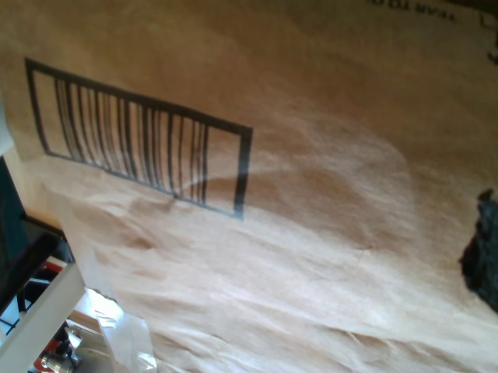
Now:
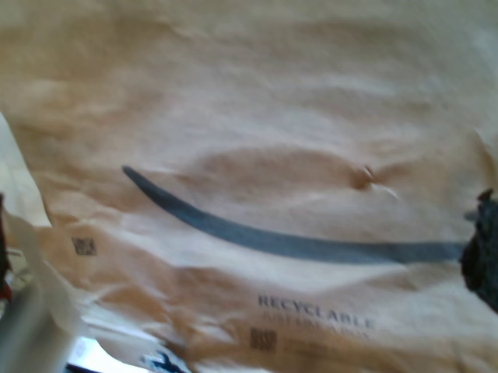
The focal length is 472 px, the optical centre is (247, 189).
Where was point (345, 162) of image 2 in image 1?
out of view
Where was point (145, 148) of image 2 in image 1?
out of view
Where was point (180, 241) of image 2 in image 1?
out of view
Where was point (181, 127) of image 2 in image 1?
out of view
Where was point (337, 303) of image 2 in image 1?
out of view
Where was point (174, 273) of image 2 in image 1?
out of view
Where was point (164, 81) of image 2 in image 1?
out of view
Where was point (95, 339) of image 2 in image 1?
out of view
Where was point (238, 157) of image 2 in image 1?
out of view
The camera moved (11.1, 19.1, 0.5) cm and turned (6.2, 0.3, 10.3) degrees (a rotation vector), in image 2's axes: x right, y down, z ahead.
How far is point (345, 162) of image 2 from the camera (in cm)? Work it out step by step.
Match in image 1: out of view, so can't triangulate
Estimated depth ≈ 26.6 cm
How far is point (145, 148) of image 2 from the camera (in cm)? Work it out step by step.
Match in image 1: out of view, so can't triangulate
Estimated depth ≈ 29.8 cm
